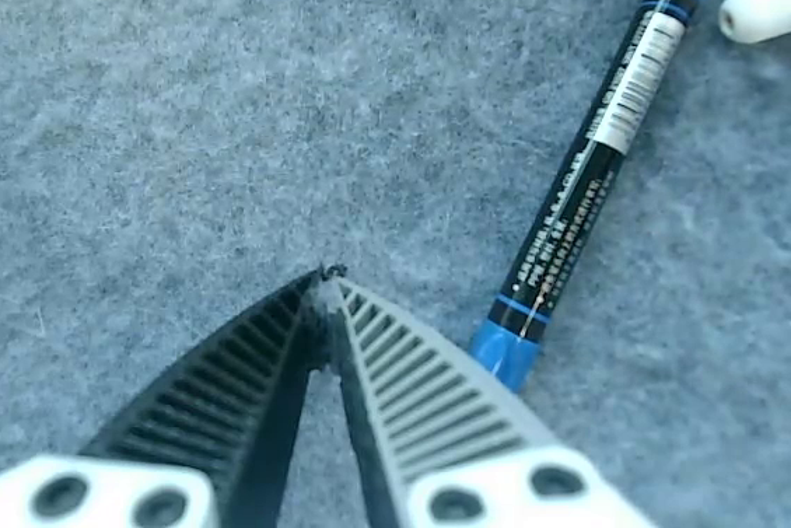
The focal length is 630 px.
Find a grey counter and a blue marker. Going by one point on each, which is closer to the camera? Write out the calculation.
Grey counter: pixel (108, 24), depth ~ 15.9 cm
Blue marker: pixel (597, 157), depth ~ 13.2 cm
Comparison: 13.2 < 15.9
Closer to the camera: blue marker
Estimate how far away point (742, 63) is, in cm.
13.5
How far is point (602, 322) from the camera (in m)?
0.13
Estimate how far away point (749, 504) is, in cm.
12.3
